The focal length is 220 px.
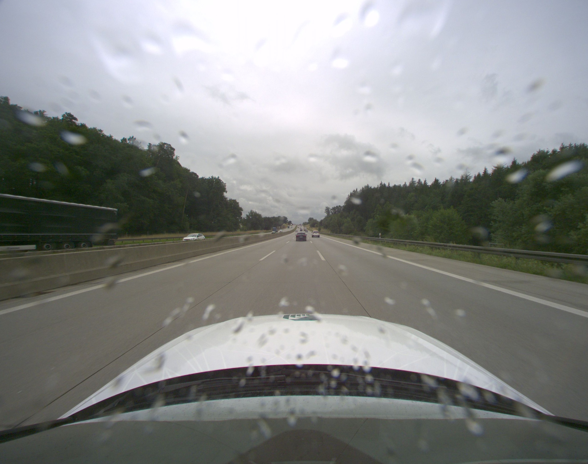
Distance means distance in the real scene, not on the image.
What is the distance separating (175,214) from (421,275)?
283ft

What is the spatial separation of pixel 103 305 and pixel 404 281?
766cm

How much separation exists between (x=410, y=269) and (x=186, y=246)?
12.7 metres

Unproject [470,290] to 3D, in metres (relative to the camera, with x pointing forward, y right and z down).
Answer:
(5.53, 4.34, 1.49)

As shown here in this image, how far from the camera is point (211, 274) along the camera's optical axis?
8.15 meters

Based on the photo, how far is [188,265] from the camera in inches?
414

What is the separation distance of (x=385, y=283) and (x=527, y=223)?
35.3 meters

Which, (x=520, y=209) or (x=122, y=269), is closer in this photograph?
(x=122, y=269)

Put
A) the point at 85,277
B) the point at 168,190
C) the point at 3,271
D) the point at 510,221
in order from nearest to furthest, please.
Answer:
the point at 3,271, the point at 85,277, the point at 510,221, the point at 168,190

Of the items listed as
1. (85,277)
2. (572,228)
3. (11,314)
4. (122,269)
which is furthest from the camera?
(572,228)

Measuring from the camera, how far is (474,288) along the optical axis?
5.77m

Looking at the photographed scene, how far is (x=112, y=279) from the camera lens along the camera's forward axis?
7.47 meters

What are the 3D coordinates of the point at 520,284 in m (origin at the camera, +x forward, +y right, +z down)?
(6.13, 6.21, 1.48)

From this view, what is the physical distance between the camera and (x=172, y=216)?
78.2 metres

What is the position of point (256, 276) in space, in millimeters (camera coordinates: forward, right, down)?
(7565, -1425, 1560)

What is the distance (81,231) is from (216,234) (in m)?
54.2

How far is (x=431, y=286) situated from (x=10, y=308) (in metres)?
9.80

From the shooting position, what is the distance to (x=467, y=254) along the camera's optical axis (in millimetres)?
11636

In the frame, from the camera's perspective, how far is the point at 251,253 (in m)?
16.1

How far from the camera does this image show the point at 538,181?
26586 mm

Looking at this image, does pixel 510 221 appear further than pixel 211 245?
Yes

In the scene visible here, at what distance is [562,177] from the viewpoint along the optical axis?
24.0m

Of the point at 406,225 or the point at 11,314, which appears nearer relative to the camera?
the point at 11,314
